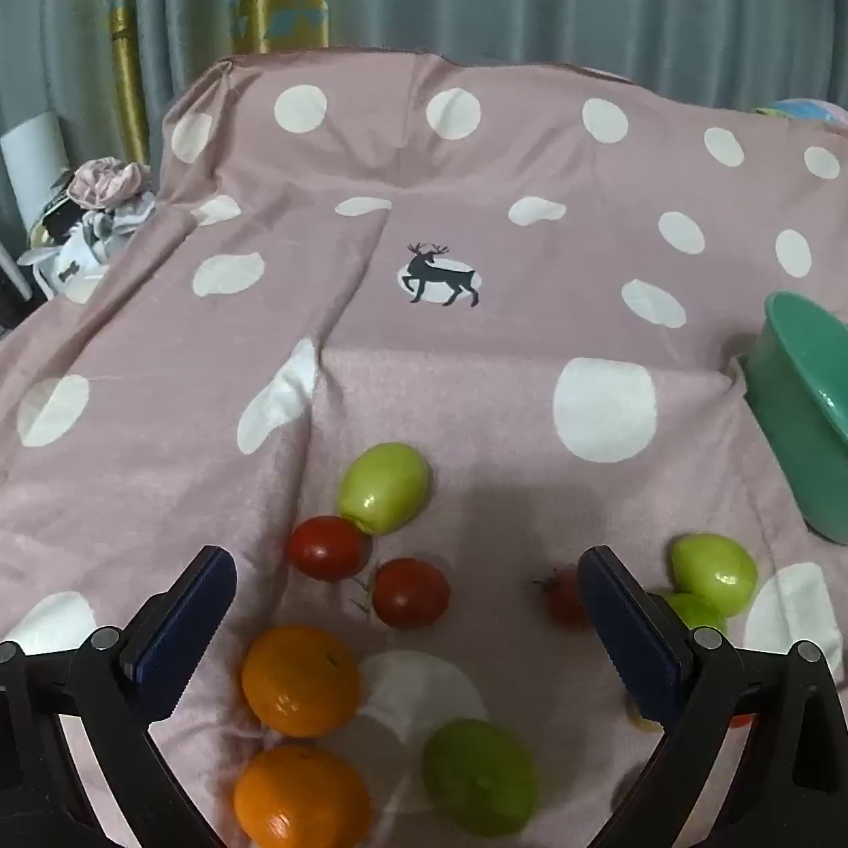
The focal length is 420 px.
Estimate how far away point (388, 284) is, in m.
0.318
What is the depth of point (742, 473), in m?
0.186
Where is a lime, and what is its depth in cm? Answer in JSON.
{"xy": [478, 772], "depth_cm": 9.9}
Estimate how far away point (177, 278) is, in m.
0.330
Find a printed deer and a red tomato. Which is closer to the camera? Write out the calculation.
Printed deer: at (425, 271), depth ≈ 33.7 cm
Red tomato: at (327, 548), depth ≈ 16.4 cm
Comparison: 16.4 < 33.7
Answer: red tomato
